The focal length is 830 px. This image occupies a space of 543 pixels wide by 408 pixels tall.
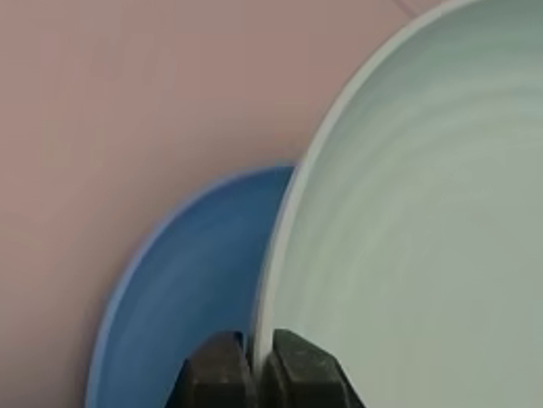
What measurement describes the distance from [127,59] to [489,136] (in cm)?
14.8

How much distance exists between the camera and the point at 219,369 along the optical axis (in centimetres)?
10.0

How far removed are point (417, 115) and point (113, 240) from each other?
0.111 m

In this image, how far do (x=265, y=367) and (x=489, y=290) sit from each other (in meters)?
0.073

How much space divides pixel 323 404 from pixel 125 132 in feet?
0.602

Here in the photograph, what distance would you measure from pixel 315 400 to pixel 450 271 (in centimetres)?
7.3

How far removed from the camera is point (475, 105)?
0.560 feet

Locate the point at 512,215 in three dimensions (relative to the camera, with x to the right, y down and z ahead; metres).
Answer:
(0.048, 0.003, 0.172)

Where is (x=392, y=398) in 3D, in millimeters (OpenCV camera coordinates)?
(21, 35, 147)

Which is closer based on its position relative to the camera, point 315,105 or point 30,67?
point 30,67

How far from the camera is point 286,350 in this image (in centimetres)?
10.6

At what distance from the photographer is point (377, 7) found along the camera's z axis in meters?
0.383

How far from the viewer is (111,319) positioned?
0.657 feet

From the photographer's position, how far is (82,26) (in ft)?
0.914

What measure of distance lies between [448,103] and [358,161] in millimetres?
26

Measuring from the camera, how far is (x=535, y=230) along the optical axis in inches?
6.82

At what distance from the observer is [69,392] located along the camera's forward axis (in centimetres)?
20.8

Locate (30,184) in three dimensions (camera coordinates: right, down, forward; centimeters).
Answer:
(-7.0, -0.6, 23.4)

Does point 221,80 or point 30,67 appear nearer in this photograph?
point 30,67

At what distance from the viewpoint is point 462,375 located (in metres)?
0.157
